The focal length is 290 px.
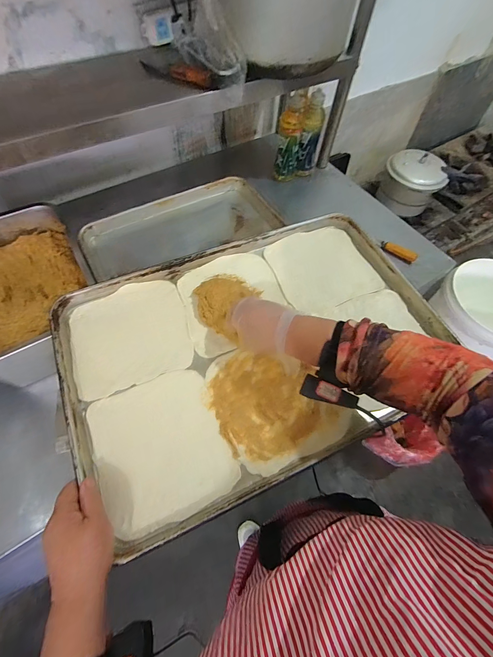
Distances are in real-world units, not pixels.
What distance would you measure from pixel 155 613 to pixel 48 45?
1.704 meters

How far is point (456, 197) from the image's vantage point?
5.368ft

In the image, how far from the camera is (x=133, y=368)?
1.522 ft

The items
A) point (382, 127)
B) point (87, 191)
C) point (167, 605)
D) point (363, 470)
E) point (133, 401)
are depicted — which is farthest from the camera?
point (382, 127)

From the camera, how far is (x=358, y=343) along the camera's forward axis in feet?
1.094

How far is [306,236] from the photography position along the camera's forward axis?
0.603 metres

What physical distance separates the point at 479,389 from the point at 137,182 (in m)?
1.104

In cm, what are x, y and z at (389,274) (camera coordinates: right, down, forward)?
(27.8, -10.5, 56.9)

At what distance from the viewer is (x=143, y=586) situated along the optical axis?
1080mm

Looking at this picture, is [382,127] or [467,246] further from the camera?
[467,246]

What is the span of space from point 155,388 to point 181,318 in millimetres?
127

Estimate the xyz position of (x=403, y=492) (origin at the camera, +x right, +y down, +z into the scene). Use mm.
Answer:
(672, 703, 1253)

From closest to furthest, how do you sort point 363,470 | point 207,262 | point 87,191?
point 207,262 → point 87,191 → point 363,470

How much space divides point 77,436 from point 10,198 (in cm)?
81.3

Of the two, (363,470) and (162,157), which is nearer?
(162,157)

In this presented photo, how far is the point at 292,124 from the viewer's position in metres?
0.831

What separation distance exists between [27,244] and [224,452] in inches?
24.68

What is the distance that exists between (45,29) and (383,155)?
159.2 centimetres

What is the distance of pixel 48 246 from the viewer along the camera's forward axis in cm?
65.5

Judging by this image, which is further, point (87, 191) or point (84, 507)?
point (87, 191)

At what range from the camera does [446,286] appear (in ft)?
2.973

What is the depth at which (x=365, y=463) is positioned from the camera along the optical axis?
1298 millimetres

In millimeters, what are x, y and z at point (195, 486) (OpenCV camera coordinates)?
(-67, 211, 389)
